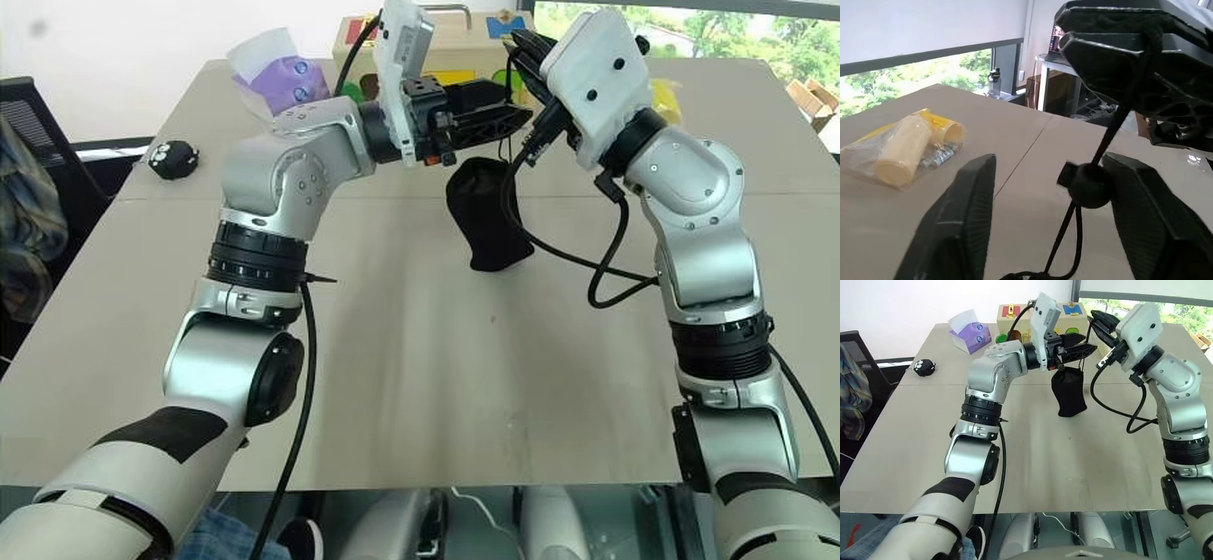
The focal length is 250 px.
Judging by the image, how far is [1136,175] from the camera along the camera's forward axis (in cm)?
7.4

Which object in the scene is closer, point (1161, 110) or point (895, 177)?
point (1161, 110)

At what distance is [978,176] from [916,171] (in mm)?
369

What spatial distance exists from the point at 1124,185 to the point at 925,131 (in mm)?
393

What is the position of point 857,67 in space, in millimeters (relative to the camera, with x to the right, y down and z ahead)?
(-456, -195, 668)

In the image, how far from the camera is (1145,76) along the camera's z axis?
0.07 meters

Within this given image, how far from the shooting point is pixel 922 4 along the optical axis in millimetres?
829

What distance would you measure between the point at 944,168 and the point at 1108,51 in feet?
1.31

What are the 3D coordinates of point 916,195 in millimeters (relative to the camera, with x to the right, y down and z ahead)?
(-161, 81, 364)

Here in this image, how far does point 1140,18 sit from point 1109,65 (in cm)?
1.5

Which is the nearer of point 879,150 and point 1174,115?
point 1174,115

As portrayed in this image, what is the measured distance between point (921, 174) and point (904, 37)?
60.3cm

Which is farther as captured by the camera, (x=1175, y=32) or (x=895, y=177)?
(x=895, y=177)

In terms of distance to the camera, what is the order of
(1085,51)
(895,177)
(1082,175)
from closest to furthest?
(1085,51), (1082,175), (895,177)

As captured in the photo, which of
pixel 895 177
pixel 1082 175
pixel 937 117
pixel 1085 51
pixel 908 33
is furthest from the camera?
pixel 908 33

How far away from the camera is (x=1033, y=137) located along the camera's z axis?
0.56 meters

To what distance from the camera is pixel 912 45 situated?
2.702 ft

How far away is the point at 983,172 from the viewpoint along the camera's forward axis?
0.08 m

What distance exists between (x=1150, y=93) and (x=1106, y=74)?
0.01 meters

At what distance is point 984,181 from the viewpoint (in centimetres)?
8.0

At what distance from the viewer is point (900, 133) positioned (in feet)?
1.28

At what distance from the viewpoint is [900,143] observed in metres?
0.37

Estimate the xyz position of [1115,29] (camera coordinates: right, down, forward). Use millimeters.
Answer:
(25, -31, 69)
